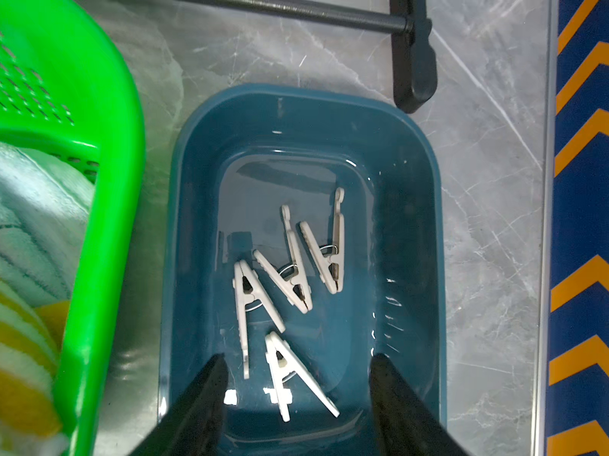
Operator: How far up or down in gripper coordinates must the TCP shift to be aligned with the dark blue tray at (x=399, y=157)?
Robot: The TCP, moving up or down in the gripper's own frame to center on the dark blue tray at (x=399, y=157), needs to go 4.3 cm up.
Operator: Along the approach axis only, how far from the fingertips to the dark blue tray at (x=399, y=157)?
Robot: The along-axis distance from the fingertips to the dark blue tray at (x=399, y=157) works out to 12.8 cm.
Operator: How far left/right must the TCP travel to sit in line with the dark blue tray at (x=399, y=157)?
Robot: In the left-right direction, the dark blue tray at (x=399, y=157) is displaced from the claw by 7.3 cm to the right.
